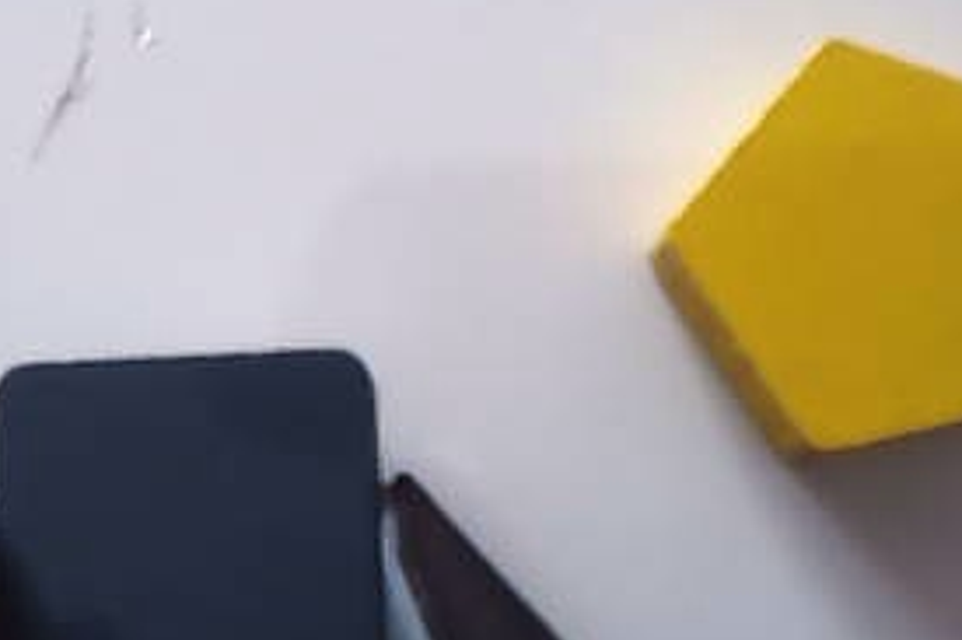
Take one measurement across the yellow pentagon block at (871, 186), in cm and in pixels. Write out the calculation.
Actual span ≈ 3.4 cm
Edges: (871, 50), (871, 438)
Span in the image = 438 - 50 = 388 px
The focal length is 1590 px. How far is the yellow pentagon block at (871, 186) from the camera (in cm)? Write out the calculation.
Depth = focal length * actual span / span in the image = 1590 * 3.4 / 388 = 13.9 cm
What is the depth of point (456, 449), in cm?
15.8
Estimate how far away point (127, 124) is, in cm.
16.6
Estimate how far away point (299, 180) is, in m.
0.165
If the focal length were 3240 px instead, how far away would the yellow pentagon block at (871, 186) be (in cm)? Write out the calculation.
Depth = focal length * actual span / span in the image = 3240 * 3.4 / 388 = 28.4 cm
